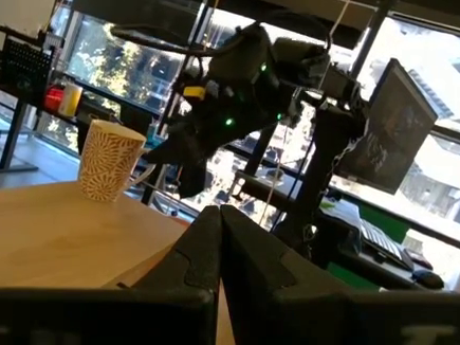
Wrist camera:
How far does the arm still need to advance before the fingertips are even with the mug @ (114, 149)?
35.8 cm
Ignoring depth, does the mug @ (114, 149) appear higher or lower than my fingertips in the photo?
higher
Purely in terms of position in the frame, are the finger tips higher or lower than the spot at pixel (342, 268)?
higher
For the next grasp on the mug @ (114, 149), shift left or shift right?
left
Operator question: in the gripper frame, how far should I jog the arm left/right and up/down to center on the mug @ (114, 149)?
left by 11.0 cm / down by 9.8 cm
